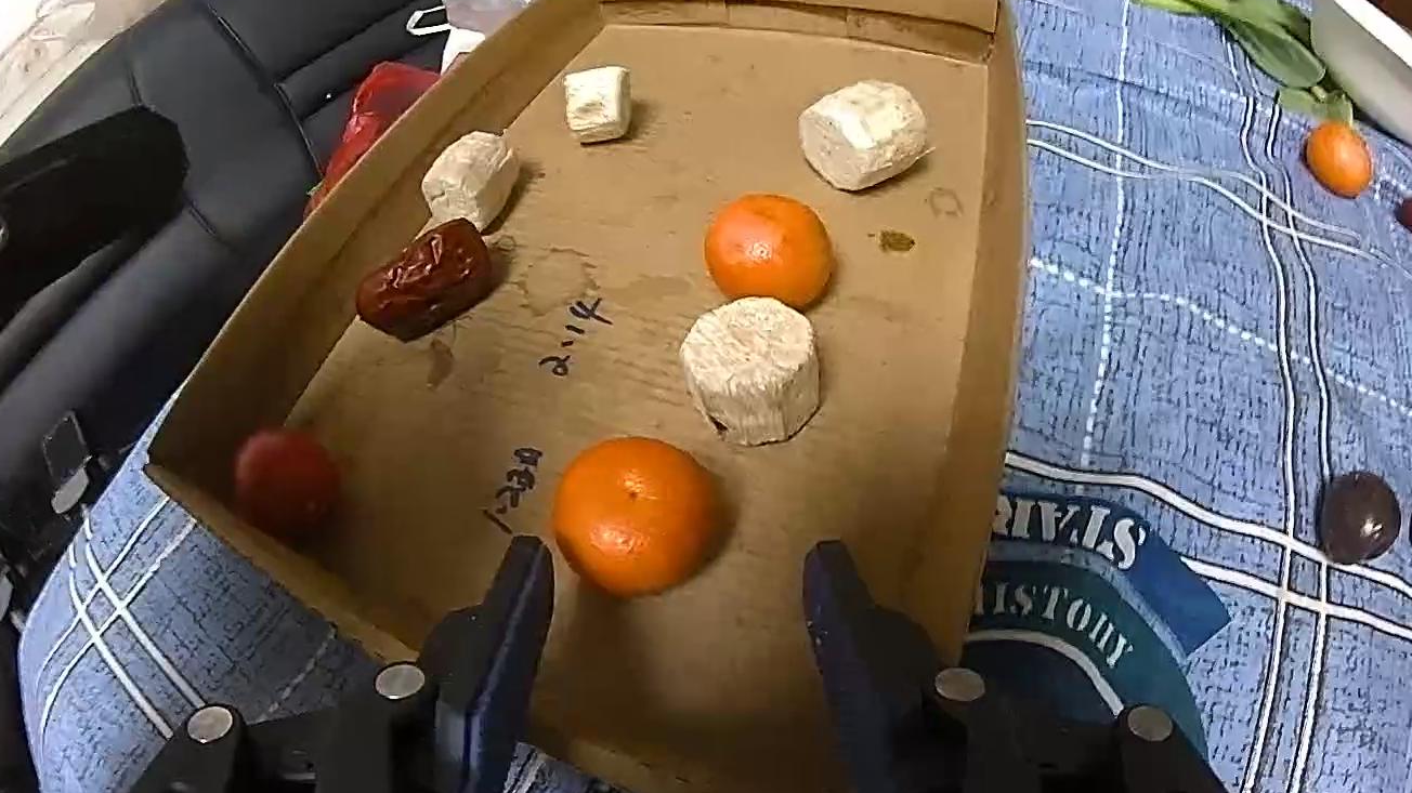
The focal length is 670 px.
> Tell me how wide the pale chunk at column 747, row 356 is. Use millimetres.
29mm
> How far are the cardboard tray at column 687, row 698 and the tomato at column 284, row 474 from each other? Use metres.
0.116m
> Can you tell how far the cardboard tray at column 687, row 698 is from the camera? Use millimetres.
127mm
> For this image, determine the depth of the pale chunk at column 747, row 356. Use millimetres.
146mm
